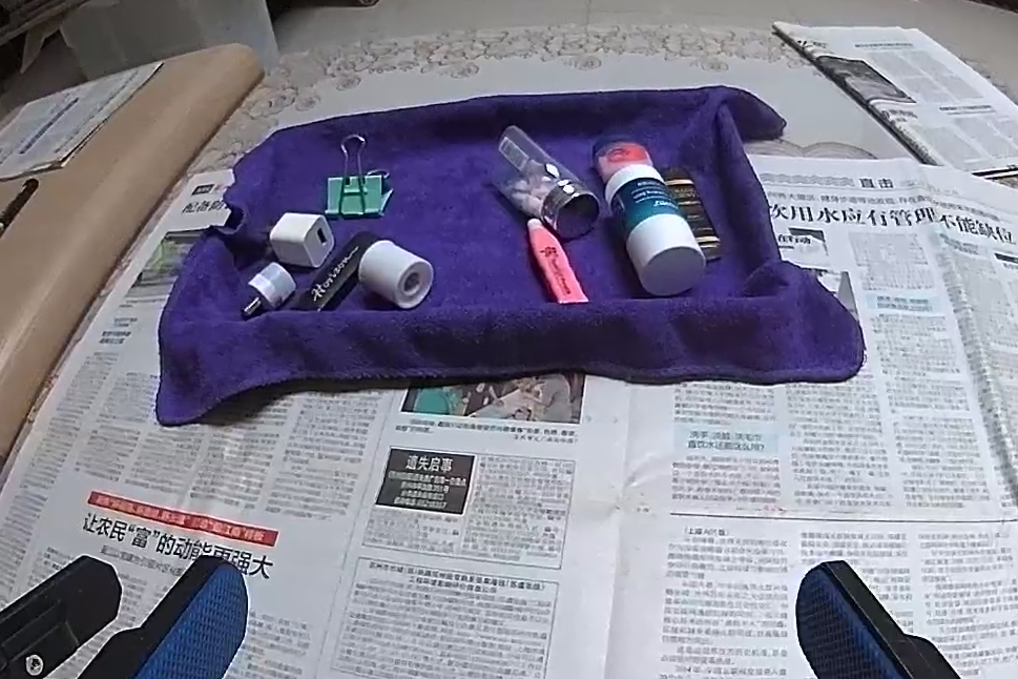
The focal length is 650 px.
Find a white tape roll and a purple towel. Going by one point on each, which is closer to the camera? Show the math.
White tape roll: at (390, 270), depth: about 33.0 cm
Purple towel: at (757, 317), depth: about 27.9 cm
Comparison: 27.9 < 33.0
Answer: purple towel
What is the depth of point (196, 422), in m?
0.322
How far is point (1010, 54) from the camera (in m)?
1.353
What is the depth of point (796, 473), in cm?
26.6
